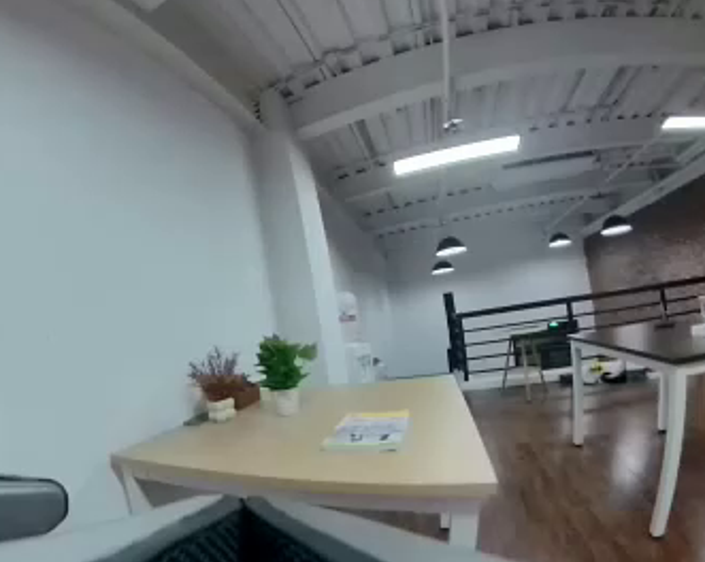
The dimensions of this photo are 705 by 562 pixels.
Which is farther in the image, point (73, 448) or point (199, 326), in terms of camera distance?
point (199, 326)

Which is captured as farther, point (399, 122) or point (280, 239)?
point (399, 122)

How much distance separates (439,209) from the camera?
583.7 centimetres

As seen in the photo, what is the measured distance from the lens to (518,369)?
3859mm

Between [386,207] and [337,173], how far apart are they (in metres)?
1.799

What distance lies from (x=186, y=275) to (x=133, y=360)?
49.8cm

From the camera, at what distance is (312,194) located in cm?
263.9

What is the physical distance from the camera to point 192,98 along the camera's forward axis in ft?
5.460

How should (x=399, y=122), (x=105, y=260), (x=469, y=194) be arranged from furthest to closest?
1. (x=469, y=194)
2. (x=399, y=122)
3. (x=105, y=260)

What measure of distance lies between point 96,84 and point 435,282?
584.8 centimetres

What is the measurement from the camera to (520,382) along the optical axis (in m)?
3.695

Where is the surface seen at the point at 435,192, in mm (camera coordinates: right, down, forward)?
(1402, -1466, 5596)

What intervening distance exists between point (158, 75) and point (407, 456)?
1.981 metres

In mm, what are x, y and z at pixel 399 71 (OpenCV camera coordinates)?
(425, -1578, 2383)

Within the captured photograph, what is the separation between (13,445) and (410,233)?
249.31 inches

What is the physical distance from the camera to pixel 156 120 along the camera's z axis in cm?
130.2

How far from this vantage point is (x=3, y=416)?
422mm

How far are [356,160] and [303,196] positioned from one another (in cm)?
192.1

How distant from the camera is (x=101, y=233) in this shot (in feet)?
2.875

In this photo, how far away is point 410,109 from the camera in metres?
3.218

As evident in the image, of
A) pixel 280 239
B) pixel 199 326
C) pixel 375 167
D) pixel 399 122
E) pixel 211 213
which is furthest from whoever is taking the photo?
pixel 375 167

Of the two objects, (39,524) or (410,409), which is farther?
(410,409)

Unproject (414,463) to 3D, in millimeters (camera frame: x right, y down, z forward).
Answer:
(140, 351, 595)
